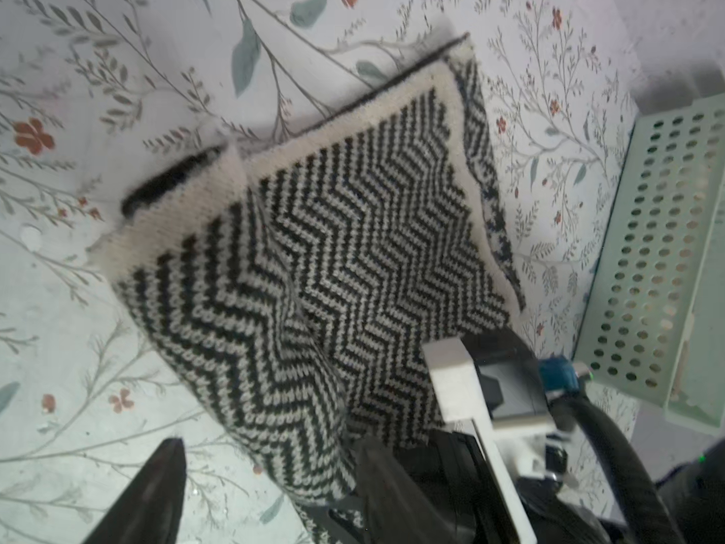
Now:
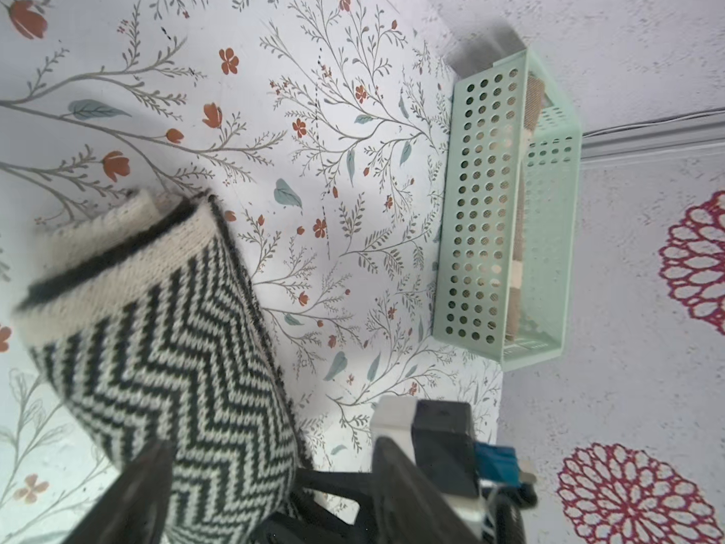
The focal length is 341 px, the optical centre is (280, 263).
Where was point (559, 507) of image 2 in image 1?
out of view
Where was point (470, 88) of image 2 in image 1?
[658, 124]
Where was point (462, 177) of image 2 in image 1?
[635, 212]
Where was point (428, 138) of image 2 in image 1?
[602, 166]
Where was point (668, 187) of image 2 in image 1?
out of view
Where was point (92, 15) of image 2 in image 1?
out of view
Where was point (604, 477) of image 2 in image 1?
out of view
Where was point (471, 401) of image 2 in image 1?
hidden
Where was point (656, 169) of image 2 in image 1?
out of view
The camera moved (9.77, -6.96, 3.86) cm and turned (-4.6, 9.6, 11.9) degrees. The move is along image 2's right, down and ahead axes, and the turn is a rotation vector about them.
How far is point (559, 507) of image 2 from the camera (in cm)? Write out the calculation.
In image 1: out of view, so can't triangulate
Depth: about 57.5 cm
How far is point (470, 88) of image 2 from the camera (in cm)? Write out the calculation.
In image 1: (658, 124)
Lens distortion: small, but non-square pixels can throw off triangulation
Depth: about 41.2 cm
